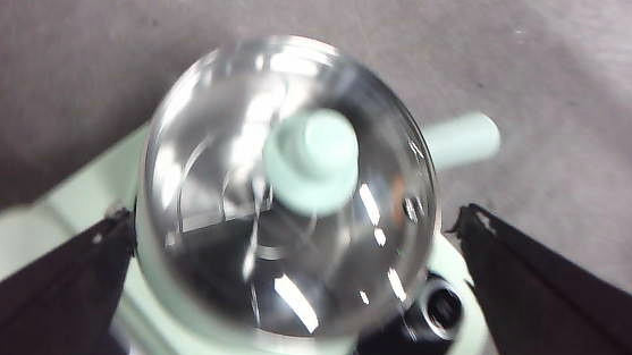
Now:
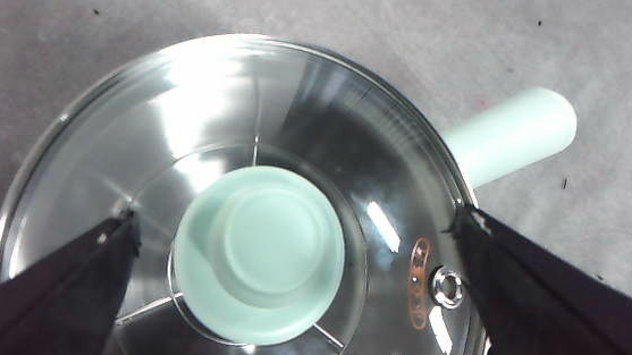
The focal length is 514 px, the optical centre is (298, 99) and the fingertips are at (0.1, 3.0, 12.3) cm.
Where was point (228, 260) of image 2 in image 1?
[307, 146]
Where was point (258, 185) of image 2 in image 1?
[321, 117]
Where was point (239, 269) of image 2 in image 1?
[315, 150]
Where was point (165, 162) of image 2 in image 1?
[238, 121]
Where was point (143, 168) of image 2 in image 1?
[225, 122]
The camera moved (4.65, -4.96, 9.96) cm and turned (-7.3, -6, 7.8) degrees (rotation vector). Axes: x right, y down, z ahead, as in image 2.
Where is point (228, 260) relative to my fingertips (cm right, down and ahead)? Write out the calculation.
Match in image 1: (307, 146)
Lens distortion: small
Without the rotation = (307, 146) rotated by (7.3, 6, -7.8) degrees = (363, 75)
Shift in y = 75 - 260 = -185 px
Pixels from centre = 75 - 99 = -24 px
Depth = (focal length * move down - pixels from centre * move ahead) / shift = (514 * (-4.96) - (-24) * 9.96) / (-185) = (-2549.44 - (-239.04)) / (-185) = -2310.4 / (-185) = 12.5 cm
Right of the camera = (x - centre x) * depth / focal length = (228 - 298) * 12.5 / 514 = -1.7 cm
Down from the camera = (y - centre y) * depth / focal length = (260 - 99) * 12.5 / 514 = 3.9 cm
Offset = (right, down, depth) - fingertips = (-1.7, 3.9, 12.5) - (0.1, 3.0, 12.3) = (-1.8, 0.9, 0.2) cm
Between the fingers? yes
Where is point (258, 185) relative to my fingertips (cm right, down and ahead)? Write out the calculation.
Match in image 1: (321, 117)
Lens distortion: small
Without the rotation = (321, 117) rotated by (7.3, 6, -7.8) degrees = (373, 44)
Shift in y = 44 - 185 = -141 px
Pixels from centre = 44 - 99 = -55 px
Depth = (focal length * move down - pixels from centre * move ahead) / shift = (514 * (-4.96) - (-55) * 9.96) / (-141) = (-2549.44 - (-547.8)) / (-141) = -2001.64 / (-141) = 14.2 cm
Right of the camera = (x - centre x) * depth / focal length = (258 - 298) * 14.2 / 514 = -1.1 cm
Down from the camera = (y - centre y) * depth / focal length = (185 - 99) * 14.2 / 514 = 2.4 cm
Offset = (right, down, depth) - fingertips = (-1.1, 2.4, 14.2) - (0.1, 3.0, 12.3) = (-1.2, -0.6, 1.9) cm
Between the fingers? no
